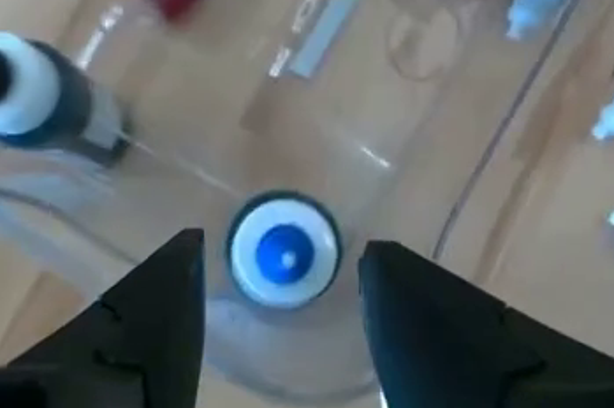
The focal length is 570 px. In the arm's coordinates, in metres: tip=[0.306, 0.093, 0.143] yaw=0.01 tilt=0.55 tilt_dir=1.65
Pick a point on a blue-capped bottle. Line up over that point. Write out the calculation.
Blue-capped bottle: at (284, 254)
Where the gripper would land: (276, 268)
Gap right in the picture ≈ 0.003 m
Gap up in the picture ≈ 0.006 m
Picture right, in the arm's axes = (cos(yaw), sin(yaw)) = (cos(0.01), sin(0.01)) = (1.000, 0.010)
Picture up, in the arm's axes = (-sin(yaw), cos(yaw)) = (-0.010, 1.000)
Move = gap right * picture right + gap up * picture up = 0.003 * (1.000, 0.010) + 0.006 * (-0.010, 1.000) = (0.003, 0.006) m
Target = tip + move = (0.306, 0.093) + (0.003, 0.006) = (0.309, 0.099) m
Distance to move = sqrt(0.003^2 + 0.006^2) = 0.007 m
Lined up before the move (within 0.02 m)? 0.007 < 0.02, so yes
